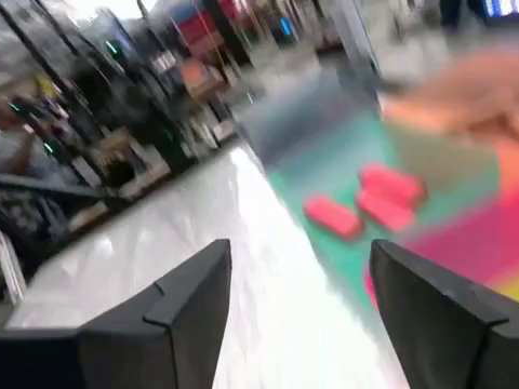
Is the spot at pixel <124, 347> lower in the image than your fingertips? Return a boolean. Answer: true
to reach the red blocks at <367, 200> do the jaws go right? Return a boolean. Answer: true
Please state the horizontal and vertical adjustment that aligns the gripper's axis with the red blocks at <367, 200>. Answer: right 8.4 cm; down 6.4 cm
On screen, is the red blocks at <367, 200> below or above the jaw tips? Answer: above
